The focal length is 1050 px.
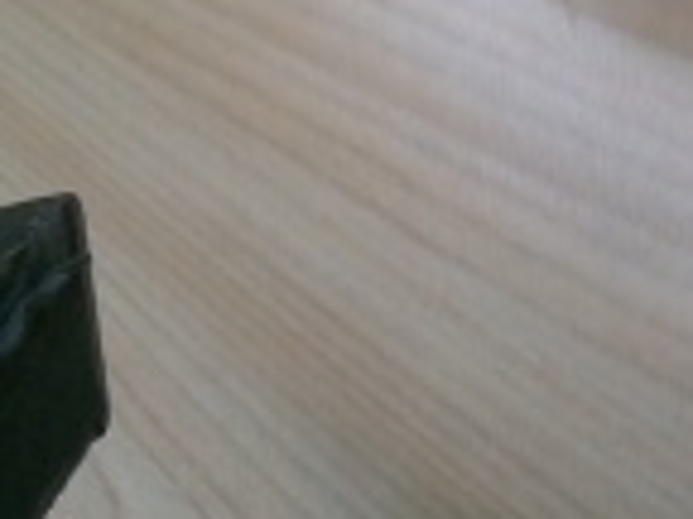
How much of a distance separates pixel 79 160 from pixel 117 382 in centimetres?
3.8

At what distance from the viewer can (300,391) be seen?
0.487ft

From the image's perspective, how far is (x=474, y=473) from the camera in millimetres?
139

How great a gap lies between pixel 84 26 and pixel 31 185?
3.0cm

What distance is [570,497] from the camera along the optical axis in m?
0.135

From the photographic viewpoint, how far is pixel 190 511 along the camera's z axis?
14.6 centimetres

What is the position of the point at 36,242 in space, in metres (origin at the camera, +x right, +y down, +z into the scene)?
(-0.023, -0.002, 0.084)

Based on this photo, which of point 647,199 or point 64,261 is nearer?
point 64,261

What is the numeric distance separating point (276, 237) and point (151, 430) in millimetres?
31

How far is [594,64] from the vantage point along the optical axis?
15.7 centimetres

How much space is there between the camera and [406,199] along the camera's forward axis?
0.156 metres

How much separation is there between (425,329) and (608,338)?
25mm

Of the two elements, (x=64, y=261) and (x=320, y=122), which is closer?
(x=64, y=261)

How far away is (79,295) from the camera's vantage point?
3.43 inches

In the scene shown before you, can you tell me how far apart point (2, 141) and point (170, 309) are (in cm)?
4.4

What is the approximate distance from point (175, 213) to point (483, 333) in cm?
5.1

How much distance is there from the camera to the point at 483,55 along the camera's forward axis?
16.2cm

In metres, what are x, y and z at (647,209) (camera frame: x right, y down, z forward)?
(0.043, -0.007, 0.147)

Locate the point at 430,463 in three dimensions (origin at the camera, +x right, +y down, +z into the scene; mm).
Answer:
(12, 27, 141)

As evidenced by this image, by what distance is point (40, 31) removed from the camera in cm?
18.5
